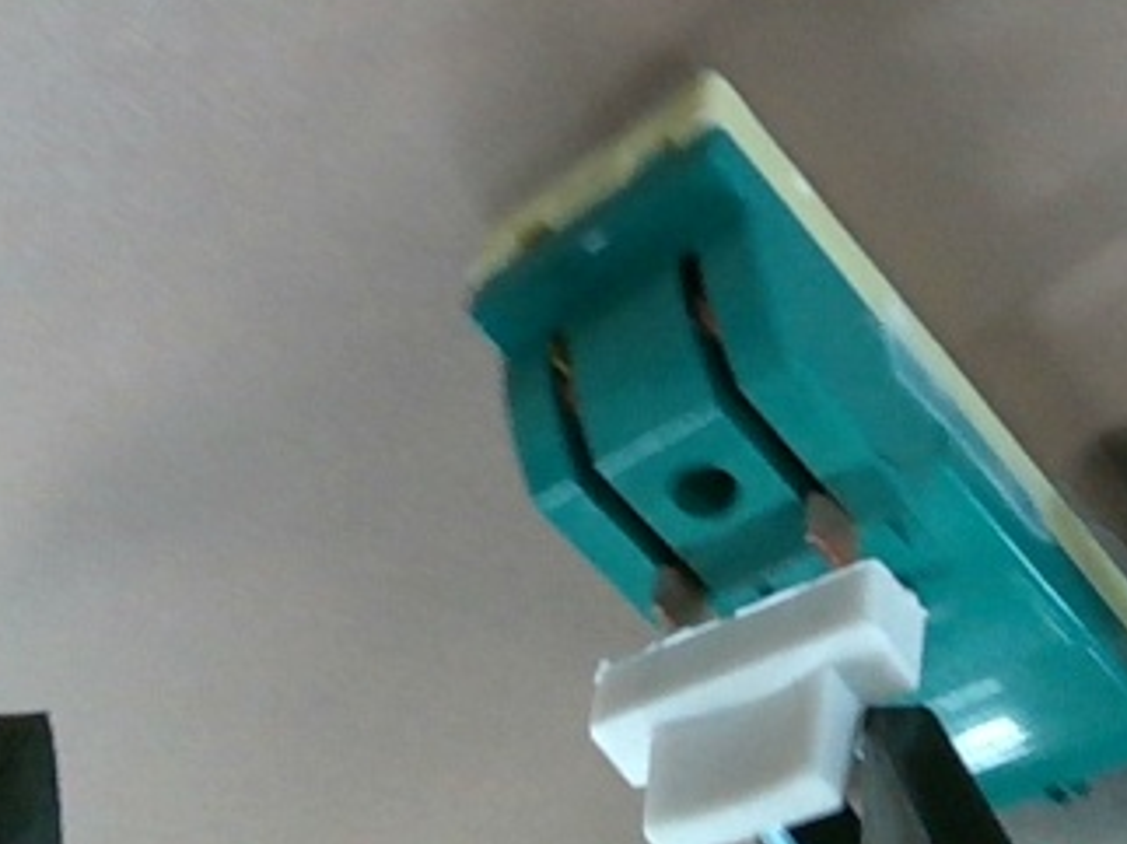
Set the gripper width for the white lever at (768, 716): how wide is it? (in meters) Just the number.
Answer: 0.025
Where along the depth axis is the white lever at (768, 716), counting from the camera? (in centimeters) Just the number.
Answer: 16.1
